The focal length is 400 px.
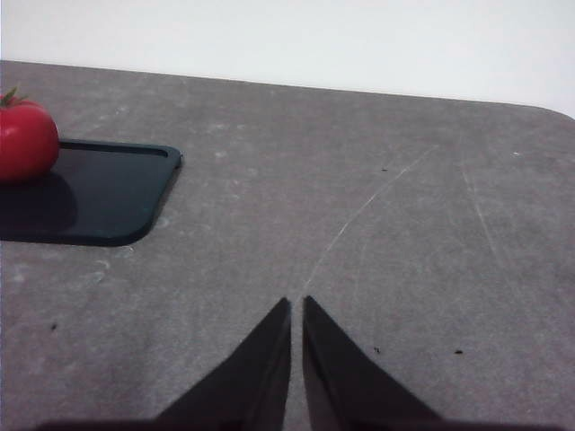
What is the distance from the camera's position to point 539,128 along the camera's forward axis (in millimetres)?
627

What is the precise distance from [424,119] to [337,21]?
0.674 feet

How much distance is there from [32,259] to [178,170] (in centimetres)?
16.2

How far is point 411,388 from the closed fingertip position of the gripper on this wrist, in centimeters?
14.7

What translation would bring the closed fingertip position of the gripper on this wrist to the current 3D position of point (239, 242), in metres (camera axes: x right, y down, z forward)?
(-0.046, -0.006, 0.204)

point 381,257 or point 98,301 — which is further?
point 381,257

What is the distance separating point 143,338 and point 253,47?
1.744 feet

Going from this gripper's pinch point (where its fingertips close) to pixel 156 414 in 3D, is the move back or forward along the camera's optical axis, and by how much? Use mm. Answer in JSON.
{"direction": "forward", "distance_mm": 84}

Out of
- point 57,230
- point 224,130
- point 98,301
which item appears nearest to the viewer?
point 98,301

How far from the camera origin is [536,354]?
0.262m

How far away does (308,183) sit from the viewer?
16.48 inches

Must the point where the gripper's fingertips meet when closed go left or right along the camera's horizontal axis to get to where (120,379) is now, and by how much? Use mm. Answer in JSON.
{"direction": "left", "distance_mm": 95}

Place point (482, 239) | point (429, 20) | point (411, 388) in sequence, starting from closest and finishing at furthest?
point (411, 388), point (482, 239), point (429, 20)

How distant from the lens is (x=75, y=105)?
0.523 m

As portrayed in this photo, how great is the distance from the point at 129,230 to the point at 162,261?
40mm

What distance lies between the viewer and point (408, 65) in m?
0.670

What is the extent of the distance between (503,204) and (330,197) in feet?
0.600

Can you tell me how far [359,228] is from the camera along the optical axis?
1.184 feet

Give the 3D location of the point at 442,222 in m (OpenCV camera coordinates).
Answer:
(0.139, 0.008, 0.382)

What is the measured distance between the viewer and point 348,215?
377 millimetres

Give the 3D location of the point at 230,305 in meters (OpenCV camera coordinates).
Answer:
(-0.043, 0.061, 0.271)

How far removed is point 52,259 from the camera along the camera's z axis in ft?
0.953

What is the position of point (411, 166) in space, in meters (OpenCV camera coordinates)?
(0.137, -0.056, 0.475)

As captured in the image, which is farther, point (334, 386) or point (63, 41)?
point (63, 41)

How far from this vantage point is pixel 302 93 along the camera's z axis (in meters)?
0.654

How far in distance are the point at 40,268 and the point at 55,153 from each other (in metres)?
0.121

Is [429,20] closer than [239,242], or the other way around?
[239,242]
